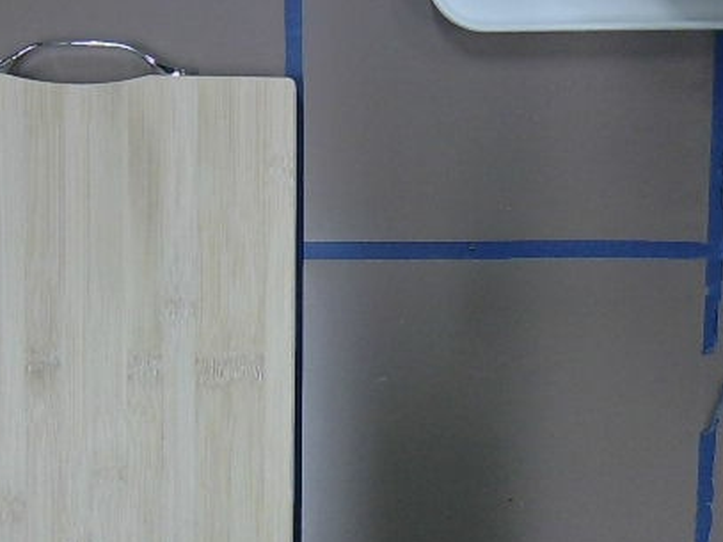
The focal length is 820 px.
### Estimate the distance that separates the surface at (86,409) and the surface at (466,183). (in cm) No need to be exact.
25cm

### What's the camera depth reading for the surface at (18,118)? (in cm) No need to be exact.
44cm

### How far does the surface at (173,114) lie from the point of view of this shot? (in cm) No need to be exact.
45cm

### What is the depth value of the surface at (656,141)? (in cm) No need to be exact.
46cm

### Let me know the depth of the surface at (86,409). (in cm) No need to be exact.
45cm

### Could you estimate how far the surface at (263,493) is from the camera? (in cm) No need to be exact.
45cm

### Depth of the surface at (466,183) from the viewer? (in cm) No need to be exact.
46cm

